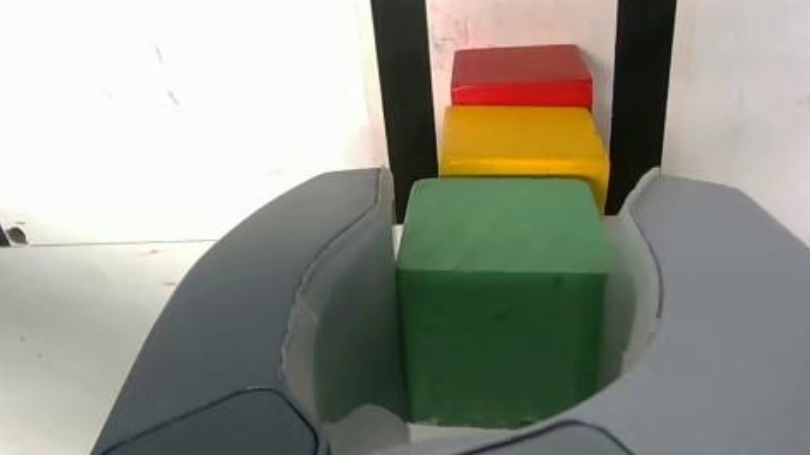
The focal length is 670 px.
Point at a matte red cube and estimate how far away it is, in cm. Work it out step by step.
Location: (535, 74)
Endpoints: (453, 72), (592, 78)
Size in pixels = √((592 − 453)² + (78 − 72)²) = 139 px
True size ≈ 4.2 cm
Distance from the camera = focal length × true size ÷ size in pixels = 670 × 4.2 ÷ 139 = 20.2 cm
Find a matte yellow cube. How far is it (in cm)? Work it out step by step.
Location: (485, 141)
Endpoints: (444, 127), (608, 163)
Size in pixels = √((608 − 444)² + (163 − 127)²) = 168 px
True size ≈ 4.5 cm
Distance from the camera = focal length × true size ÷ size in pixels = 670 × 4.5 ÷ 168 = 17.9 cm
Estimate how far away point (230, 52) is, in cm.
23.4
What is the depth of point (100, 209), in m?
0.27
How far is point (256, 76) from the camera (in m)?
0.24
